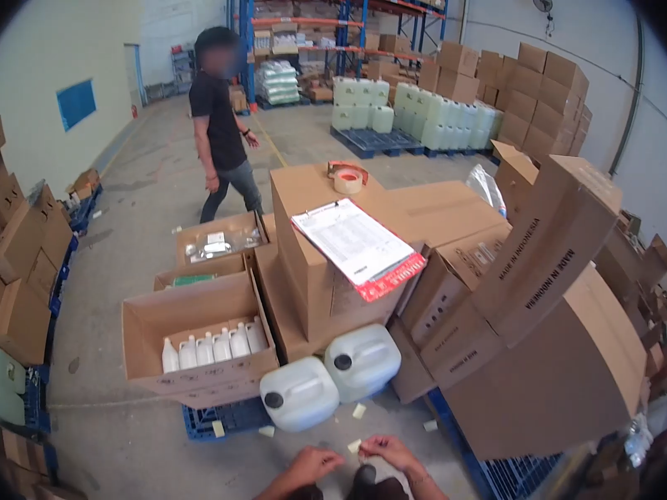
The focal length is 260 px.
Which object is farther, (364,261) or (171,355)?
(171,355)

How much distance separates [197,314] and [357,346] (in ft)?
2.342

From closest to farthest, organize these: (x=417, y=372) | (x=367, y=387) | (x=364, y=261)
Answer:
(x=364, y=261) < (x=367, y=387) < (x=417, y=372)

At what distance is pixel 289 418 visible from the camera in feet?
2.580

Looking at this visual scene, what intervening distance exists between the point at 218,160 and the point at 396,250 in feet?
3.898

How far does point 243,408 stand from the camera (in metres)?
1.140

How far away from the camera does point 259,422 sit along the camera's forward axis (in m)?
1.117

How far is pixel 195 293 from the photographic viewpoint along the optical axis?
0.931 m

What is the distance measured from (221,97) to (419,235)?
1.278 m

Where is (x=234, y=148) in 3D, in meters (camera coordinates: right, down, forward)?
(-0.572, -0.593, 1.331)

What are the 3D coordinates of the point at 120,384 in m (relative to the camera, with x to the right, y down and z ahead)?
(-1.639, 1.028, 1.246)

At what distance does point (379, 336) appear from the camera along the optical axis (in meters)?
1.025

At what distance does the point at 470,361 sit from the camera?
0.753 metres

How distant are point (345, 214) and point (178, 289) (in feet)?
2.342

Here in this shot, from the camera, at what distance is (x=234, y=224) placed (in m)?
1.610

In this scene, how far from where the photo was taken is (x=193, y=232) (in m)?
1.594

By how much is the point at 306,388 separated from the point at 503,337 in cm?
67.6

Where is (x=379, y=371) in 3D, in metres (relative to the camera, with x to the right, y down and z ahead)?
(0.188, 0.491, 0.947)

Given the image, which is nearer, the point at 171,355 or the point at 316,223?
the point at 316,223

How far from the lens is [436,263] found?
84.3cm

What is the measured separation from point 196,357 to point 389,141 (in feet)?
13.633

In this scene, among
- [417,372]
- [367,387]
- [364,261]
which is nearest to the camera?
[364,261]
